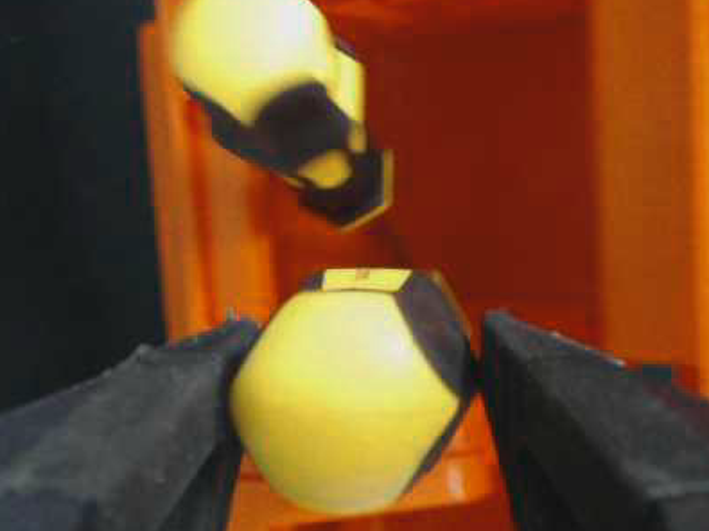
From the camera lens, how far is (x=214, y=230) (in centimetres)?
23.6

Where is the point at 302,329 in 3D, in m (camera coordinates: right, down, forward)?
(-0.006, 0.008, 0.140)

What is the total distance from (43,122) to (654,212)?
0.257 meters

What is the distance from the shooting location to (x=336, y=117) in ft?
0.651

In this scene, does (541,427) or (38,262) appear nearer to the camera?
(541,427)

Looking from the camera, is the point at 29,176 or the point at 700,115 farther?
the point at 29,176

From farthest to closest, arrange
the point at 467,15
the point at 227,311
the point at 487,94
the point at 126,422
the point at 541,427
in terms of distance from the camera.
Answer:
the point at 487,94
the point at 467,15
the point at 227,311
the point at 541,427
the point at 126,422

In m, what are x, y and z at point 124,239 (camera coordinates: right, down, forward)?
(-0.088, -0.010, 0.445)

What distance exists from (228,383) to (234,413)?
1.0 cm

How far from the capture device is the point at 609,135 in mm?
221

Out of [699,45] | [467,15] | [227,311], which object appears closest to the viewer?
[699,45]

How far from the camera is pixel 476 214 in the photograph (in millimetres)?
371

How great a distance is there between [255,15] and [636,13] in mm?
71

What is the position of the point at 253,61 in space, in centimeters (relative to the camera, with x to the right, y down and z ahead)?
(-1.6, -3.3, 19.0)

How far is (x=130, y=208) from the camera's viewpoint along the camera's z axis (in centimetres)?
44.9

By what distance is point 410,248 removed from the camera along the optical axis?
378 mm

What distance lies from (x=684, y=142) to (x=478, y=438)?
73mm

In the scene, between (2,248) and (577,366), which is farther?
(2,248)

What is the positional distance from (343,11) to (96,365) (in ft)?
0.665

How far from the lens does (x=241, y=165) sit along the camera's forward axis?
0.233m

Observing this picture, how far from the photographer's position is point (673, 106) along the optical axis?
20.7cm

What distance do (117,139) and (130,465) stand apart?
367 millimetres

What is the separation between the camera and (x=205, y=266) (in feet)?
0.781
